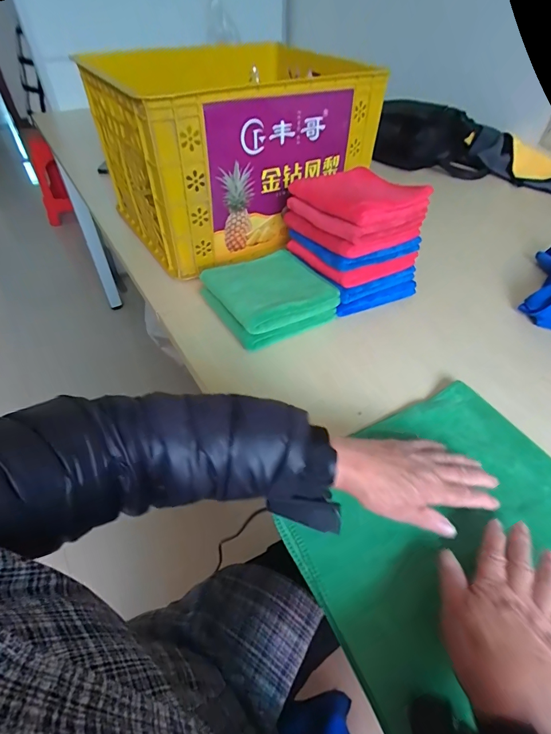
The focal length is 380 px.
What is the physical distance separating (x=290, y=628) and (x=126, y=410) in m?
0.342

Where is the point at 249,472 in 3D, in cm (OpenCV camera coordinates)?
(-2.2, 8.9, 32.2)

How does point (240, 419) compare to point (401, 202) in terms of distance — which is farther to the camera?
point (401, 202)

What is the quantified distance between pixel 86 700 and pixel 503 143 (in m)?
1.715

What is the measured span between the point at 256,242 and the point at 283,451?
0.573 metres

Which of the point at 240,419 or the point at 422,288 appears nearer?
the point at 240,419

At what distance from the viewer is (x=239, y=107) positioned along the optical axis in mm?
623

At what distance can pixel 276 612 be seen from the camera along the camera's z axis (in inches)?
17.97

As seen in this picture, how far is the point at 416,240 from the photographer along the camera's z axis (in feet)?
2.150

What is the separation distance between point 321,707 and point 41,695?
1.743 ft

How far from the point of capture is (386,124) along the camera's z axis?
1.293 meters

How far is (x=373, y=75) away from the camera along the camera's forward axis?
72.5cm

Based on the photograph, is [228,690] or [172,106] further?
[172,106]

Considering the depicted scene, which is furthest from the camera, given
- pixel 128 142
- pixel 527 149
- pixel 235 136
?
pixel 527 149

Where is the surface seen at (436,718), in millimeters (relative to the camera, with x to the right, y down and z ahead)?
(107, 234, 253)

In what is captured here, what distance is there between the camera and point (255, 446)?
319 millimetres

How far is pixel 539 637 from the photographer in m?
0.283

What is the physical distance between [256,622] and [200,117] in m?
0.715

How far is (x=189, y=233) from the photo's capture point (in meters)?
0.693

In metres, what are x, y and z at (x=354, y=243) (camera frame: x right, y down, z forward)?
(0.123, -0.193, 0.592)

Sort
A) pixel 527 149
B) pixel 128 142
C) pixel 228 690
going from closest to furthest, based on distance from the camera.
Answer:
pixel 228 690 < pixel 128 142 < pixel 527 149

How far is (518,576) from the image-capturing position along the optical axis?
12.62 inches

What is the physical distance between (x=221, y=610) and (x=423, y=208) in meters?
0.657
